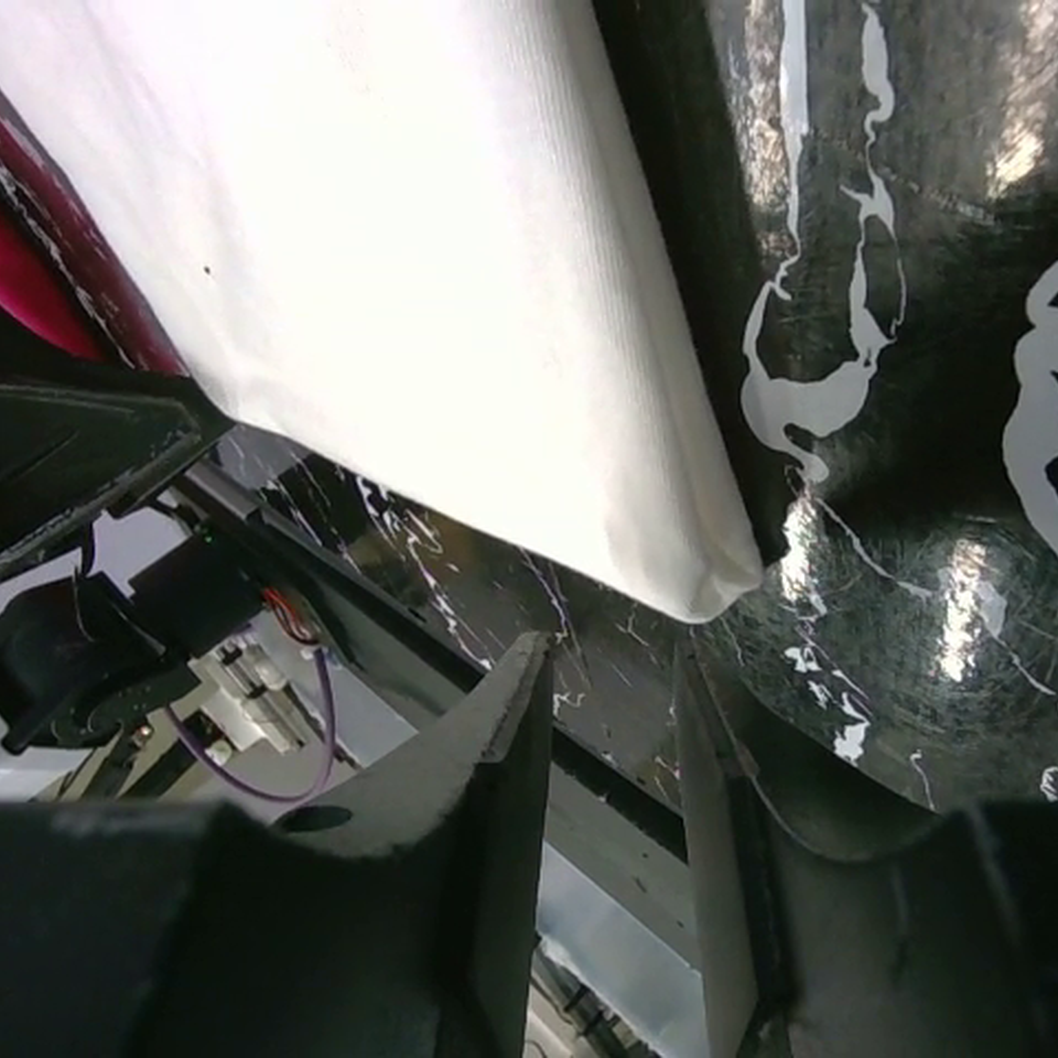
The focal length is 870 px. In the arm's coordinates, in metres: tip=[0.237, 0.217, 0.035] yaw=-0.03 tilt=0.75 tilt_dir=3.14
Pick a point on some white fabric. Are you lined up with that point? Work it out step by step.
White fabric: at (375, 208)
Spot straight below the gripper: (658, 606)
Offset right in the picture ~ -0.069 m
Offset up in the picture ~ 0.049 m
Picture right, in the arm's axes = (cos(yaw), sin(yaw)) = (cos(-0.03), sin(-0.03)) = (1.000, -0.030)
Picture up, in the arm's axes = (-sin(yaw), cos(yaw)) = (0.030, 1.000)
Move = offset right * picture right + offset up * picture up = -0.069 * (1.000, -0.030) + 0.049 * (0.030, 1.000) = (-0.068, 0.051) m
New position = tip + move = (0.237, 0.217) + (-0.068, 0.051) = (0.169, 0.268) m
Distance to move = sqrt((-0.068)**2 + 0.051**2) = 0.085 m
Lined up (within 0.02 m)? 0.085 >= 0.02, so no
